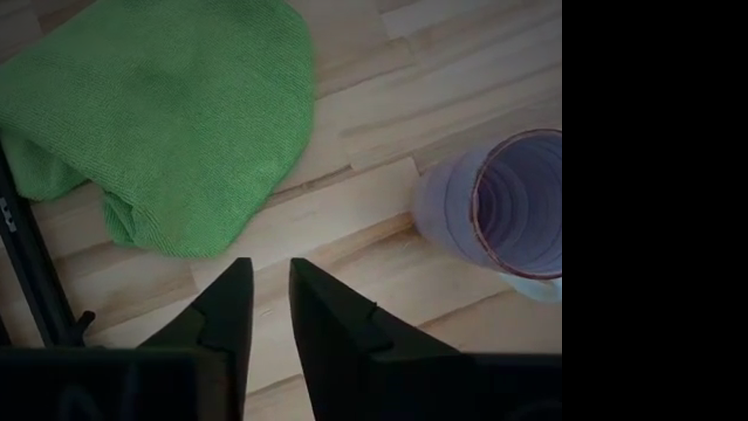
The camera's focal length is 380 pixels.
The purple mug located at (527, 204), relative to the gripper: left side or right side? right
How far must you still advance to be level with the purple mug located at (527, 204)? 155 mm
